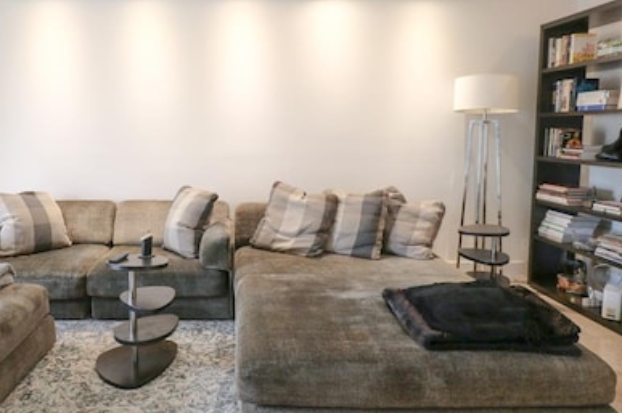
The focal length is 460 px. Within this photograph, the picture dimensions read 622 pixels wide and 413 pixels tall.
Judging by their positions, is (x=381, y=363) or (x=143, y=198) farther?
(x=143, y=198)

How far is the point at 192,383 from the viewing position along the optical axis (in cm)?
236

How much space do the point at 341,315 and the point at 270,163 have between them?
192 centimetres

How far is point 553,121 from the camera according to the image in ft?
13.3

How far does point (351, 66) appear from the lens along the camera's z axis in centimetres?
391

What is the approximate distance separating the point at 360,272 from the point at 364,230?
1.44ft

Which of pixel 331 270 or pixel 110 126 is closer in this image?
pixel 331 270

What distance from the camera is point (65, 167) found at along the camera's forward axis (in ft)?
12.0

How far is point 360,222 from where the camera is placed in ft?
11.1

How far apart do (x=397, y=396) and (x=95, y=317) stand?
210cm

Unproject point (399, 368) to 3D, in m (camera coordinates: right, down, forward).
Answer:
(0.32, 0.63, 1.94)

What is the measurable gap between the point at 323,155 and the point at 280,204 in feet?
2.44

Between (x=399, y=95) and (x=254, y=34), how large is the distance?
4.30 feet

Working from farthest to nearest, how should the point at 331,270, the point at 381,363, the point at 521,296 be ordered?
the point at 331,270
the point at 521,296
the point at 381,363

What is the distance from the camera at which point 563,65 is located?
378 centimetres

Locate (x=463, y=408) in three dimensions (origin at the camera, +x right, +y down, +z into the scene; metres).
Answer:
(0.57, 0.79, 2.01)

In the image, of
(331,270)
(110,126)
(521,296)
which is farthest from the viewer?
(110,126)

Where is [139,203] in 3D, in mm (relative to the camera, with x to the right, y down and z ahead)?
(-1417, -28, 3622)

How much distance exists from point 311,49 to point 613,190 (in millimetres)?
2465

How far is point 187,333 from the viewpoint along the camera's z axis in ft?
9.62

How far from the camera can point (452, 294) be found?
236 cm

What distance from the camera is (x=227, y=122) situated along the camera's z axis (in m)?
3.82

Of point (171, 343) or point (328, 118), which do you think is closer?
point (171, 343)
